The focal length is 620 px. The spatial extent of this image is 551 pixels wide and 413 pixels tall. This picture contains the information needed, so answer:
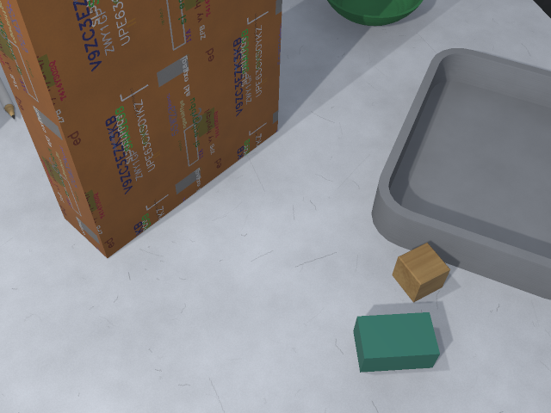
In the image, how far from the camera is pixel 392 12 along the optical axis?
2.140ft

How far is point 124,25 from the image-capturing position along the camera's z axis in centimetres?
34.4

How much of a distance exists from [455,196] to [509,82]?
14.3cm

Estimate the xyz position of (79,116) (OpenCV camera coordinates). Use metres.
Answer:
(-0.113, -0.052, 0.357)

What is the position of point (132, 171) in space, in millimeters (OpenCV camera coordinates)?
(-98, -24, 422)

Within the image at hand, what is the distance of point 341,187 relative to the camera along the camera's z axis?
508 mm

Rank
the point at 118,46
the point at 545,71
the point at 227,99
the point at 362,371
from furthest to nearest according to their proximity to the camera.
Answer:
the point at 545,71, the point at 227,99, the point at 362,371, the point at 118,46

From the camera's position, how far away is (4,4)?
30.0 cm

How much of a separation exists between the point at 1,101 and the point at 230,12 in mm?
262

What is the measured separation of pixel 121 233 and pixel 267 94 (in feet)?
0.52

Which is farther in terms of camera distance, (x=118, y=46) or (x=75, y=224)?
(x=75, y=224)

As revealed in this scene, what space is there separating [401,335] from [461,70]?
28.9 cm

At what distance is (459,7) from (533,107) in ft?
0.54

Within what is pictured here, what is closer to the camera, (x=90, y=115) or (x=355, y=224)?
(x=90, y=115)

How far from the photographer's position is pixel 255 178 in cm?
51.1

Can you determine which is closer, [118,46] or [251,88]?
[118,46]

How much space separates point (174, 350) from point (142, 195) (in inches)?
4.46

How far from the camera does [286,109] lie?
563 mm

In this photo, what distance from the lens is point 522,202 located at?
1.634 ft

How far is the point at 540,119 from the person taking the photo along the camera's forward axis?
55.8cm

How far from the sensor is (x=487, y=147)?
1.755 ft

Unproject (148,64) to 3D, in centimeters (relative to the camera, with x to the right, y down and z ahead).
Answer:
(-7.7, -8.7, 37.5)

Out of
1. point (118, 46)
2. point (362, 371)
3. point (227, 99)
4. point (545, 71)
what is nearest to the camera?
point (118, 46)
